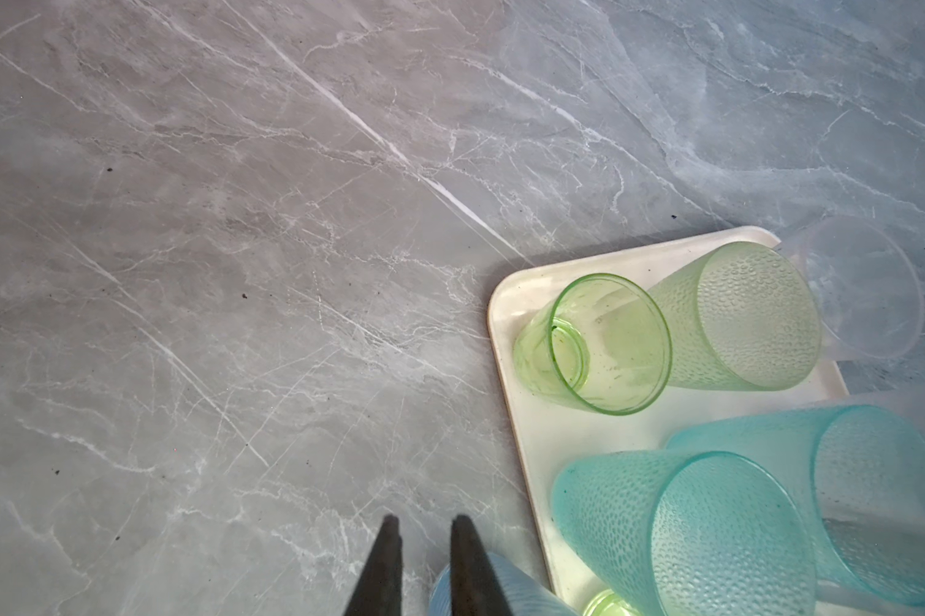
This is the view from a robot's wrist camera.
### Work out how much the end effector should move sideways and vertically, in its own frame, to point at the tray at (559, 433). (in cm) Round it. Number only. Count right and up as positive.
[9, -12]

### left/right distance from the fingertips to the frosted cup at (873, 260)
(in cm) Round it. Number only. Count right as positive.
29

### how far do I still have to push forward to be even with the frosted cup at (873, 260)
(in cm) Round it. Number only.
19

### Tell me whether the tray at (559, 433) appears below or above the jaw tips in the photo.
above

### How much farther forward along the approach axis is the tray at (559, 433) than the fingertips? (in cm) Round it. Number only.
16

